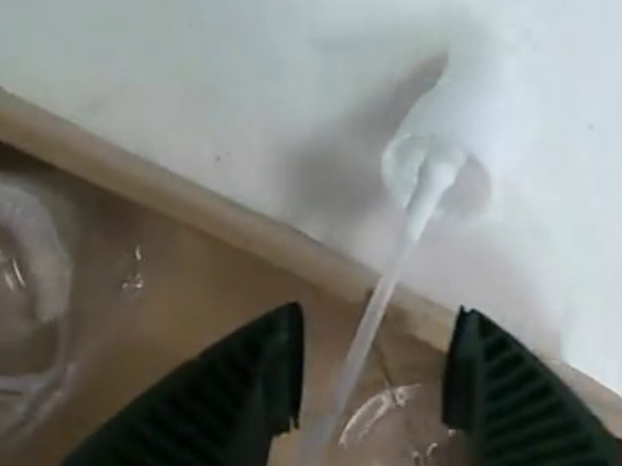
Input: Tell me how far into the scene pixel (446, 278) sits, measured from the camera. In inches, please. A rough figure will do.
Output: 8 inches
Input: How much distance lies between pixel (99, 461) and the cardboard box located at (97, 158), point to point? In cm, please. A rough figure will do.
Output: 7 centimeters
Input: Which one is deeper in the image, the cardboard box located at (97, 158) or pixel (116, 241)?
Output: Pixel (116, 241)
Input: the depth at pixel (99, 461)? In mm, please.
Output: 99 millimeters
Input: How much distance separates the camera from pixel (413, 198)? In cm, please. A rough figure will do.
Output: 17 centimeters
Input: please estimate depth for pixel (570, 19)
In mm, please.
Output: 195 millimeters
